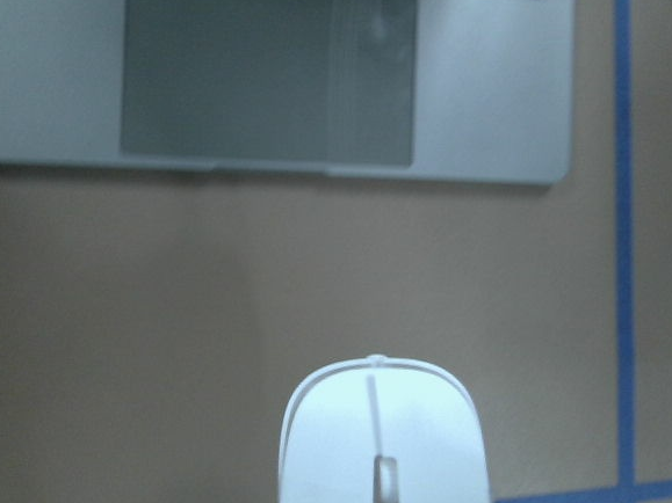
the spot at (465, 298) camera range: 10.7 inches.
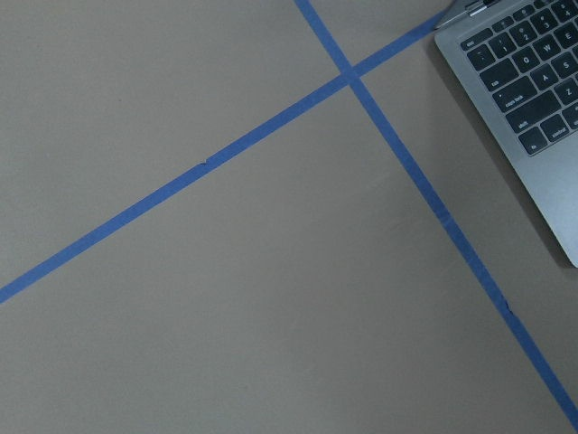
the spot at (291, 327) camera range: 12.9 inches.
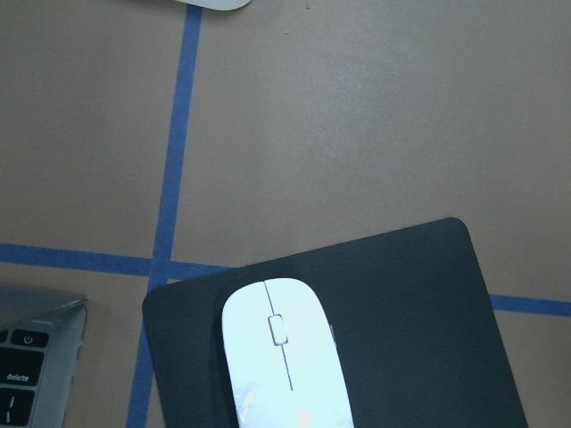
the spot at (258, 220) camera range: 9.8 inches.
